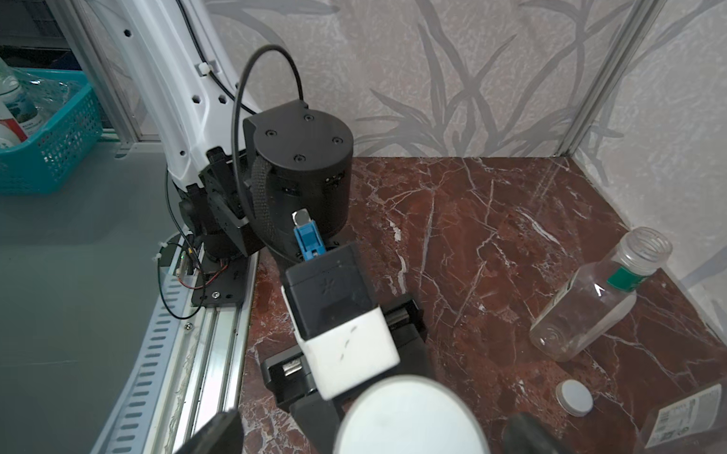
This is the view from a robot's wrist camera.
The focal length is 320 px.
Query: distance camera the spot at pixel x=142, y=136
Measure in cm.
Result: Close to 70.1 centimetres.
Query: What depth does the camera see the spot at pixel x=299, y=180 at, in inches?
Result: Roughly 7.3 inches.
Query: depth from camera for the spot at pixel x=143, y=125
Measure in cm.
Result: It's about 68.6 centimetres away.
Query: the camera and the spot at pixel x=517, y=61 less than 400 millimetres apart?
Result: No.
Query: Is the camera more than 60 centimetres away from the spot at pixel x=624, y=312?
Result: No.
